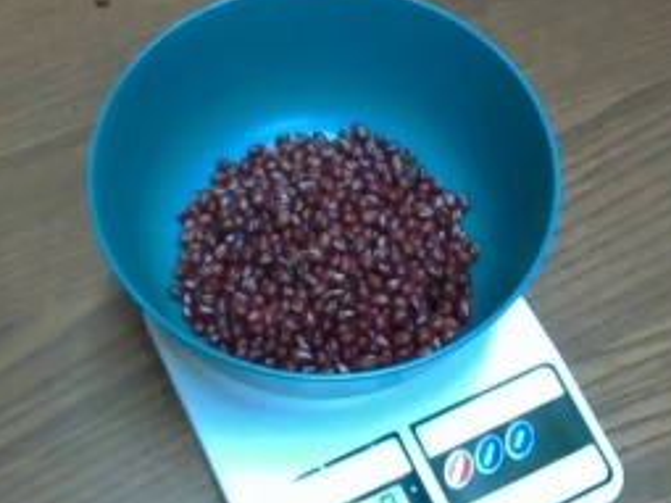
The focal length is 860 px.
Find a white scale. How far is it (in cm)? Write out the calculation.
Location: (396, 485)
Endpoints: (222, 490), (548, 337)
Apparent size = √((548 - 222)² + (490 - 337)²) = 360 px
Physical size ≈ 15.2 cm
Distance = focal length · physical size / apparent size = 860 · 15.2 / 360 = 36.3 cm
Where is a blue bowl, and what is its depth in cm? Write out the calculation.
Location: (306, 56)
Endpoints: (172, 30), (477, 335)
Apparent size = √((477 - 172)² + (335 - 30)²) = 431 px
Physical size ≈ 16.6 cm
Distance = focal length · physical size / apparent size = 860 · 16.6 / 431 = 33.1 cm
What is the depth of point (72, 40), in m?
0.46
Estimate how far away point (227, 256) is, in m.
0.35
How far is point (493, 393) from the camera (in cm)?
35.7
